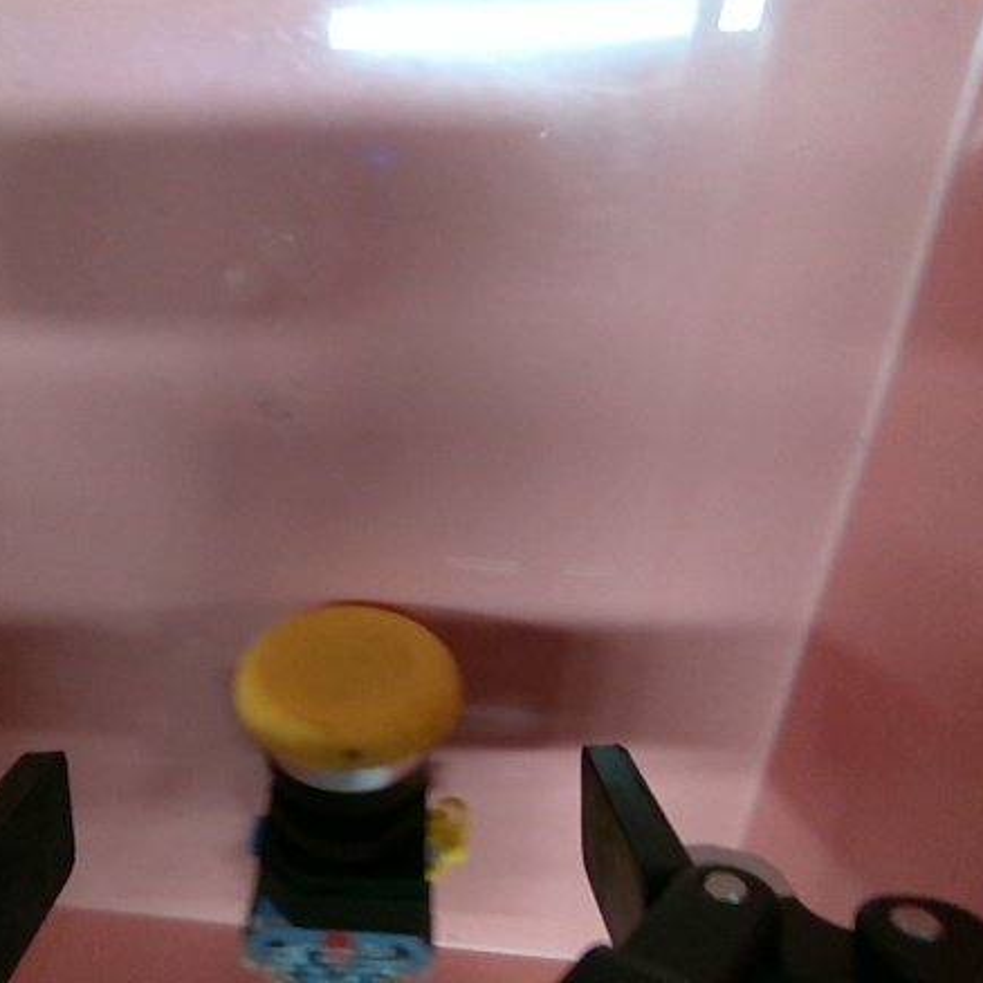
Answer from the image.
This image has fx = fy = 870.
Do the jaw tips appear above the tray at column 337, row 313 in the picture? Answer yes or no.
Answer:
No.
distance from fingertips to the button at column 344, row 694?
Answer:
Close to 2 centimetres.
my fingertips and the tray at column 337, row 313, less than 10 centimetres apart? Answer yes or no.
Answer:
yes
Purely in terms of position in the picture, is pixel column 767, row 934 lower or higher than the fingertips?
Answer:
In the picture, pixel column 767, row 934 appears lower than the fingertips.
